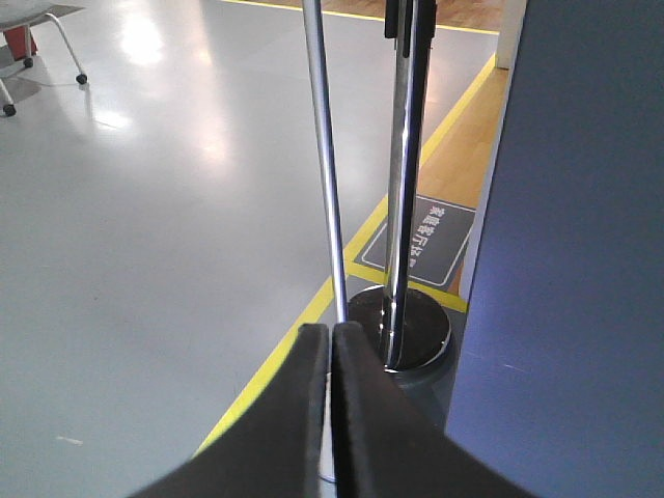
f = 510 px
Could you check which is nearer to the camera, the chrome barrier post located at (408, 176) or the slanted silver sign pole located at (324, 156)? The slanted silver sign pole is in front.
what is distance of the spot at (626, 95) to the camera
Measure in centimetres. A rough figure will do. The camera is 37 centimetres from the spot at (626, 95).
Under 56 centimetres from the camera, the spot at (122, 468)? No
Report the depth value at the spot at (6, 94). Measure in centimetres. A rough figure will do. It's roughly 261 centimetres from the lens.
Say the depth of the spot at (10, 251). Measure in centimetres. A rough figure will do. Estimated at 164 centimetres.
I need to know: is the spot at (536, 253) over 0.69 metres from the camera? No
